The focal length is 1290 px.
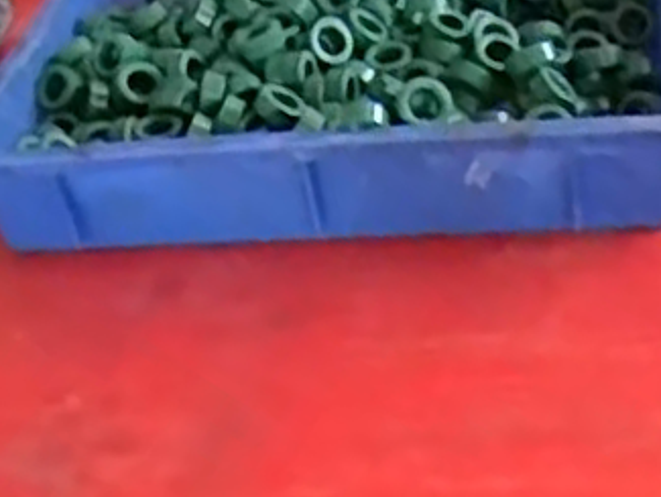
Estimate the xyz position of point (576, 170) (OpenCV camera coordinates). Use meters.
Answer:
(0.135, -0.043, 0.701)

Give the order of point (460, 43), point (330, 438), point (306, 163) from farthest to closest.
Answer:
point (460, 43) > point (306, 163) > point (330, 438)

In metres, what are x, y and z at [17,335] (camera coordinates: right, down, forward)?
(-0.179, 0.049, 0.749)

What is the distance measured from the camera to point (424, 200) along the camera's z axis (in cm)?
73.3

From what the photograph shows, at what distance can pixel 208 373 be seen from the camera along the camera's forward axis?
2.283 ft

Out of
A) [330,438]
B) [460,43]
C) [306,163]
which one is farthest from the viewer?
[460,43]

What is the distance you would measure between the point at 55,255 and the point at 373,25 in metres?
0.248

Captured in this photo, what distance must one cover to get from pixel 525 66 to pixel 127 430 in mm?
307

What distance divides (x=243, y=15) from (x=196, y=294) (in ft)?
0.651

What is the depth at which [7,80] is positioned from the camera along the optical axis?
0.828 metres

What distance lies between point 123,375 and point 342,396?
129 millimetres

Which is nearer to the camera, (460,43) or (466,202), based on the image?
(466,202)

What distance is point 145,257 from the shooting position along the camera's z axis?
790mm

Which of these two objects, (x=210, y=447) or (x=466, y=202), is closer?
(x=210, y=447)

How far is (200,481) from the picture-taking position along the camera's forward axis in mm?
625

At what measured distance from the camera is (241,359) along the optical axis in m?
0.700

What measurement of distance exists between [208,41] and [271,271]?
0.176m

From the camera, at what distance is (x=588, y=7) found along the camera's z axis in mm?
851

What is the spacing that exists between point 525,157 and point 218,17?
0.262 m

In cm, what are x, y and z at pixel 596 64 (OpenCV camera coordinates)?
(16.1, -11.2, 77.5)

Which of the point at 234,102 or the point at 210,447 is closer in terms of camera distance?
the point at 210,447

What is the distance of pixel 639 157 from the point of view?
27.34 inches

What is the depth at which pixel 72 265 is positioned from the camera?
0.795 m
